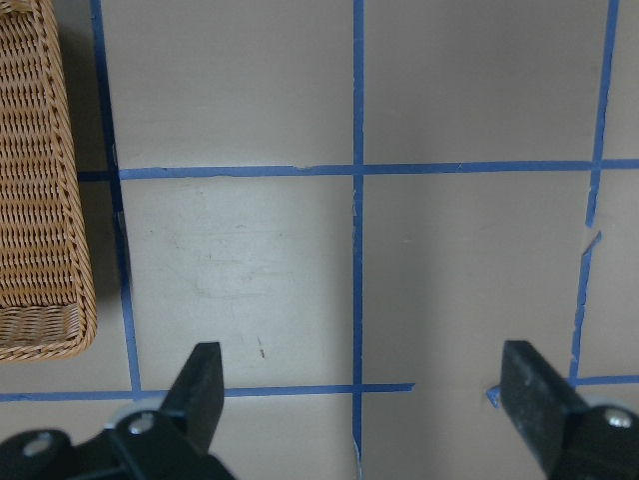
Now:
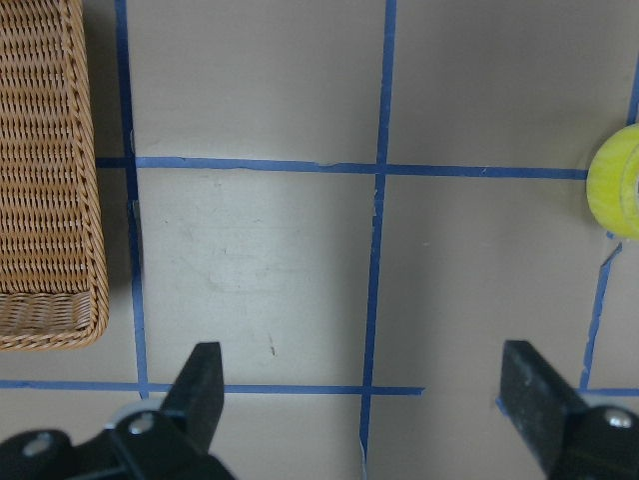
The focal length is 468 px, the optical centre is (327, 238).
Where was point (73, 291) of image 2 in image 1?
[63, 303]
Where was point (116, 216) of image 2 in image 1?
[102, 228]
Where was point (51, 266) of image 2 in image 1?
[41, 279]
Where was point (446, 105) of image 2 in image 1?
[419, 104]
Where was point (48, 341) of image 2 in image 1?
[39, 352]
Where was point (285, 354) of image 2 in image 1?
[274, 356]
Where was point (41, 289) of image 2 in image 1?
[33, 302]
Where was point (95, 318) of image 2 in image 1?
[83, 327]
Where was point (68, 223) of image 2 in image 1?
[56, 237]
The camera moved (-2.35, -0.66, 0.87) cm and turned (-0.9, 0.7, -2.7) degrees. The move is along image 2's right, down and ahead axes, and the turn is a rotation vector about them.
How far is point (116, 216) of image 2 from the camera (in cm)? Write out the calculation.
Same point in image 1: (102, 228)
Lens distortion: small
Without the rotation = (102, 228) rotated by (0.9, -0.7, 2.7) degrees = (96, 210)
Shift in x = 96 - 116 = -20 px
Pixels from centre = 96 - 327 = -231 px
Depth = (focal length * move right - pixels from centre * move ahead) / shift = (468 * (-2.35) - (-231) * 0.87) / (-20) = (-1099.8 - (-200.97)) / (-20) = -898.83 / (-20) = 44.9 cm
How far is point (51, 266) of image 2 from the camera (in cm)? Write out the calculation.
Same point in image 1: (41, 279)
Lens distortion: small
Without the rotation = (41, 279) rotated by (0.9, -0.7, 2.7) degrees = (32, 258)
Shift in x = 32 - 51 = -19 px
Pixels from centre = 32 - 327 = -295 px
Depth = (focal length * move right - pixels from centre * move ahead) / shift = (468 * (-2.35) - (-295) * 0.87) / (-19) = (-1099.8 - (-256.65)) / (-19) = -843.15 / (-19) = 44.4 cm
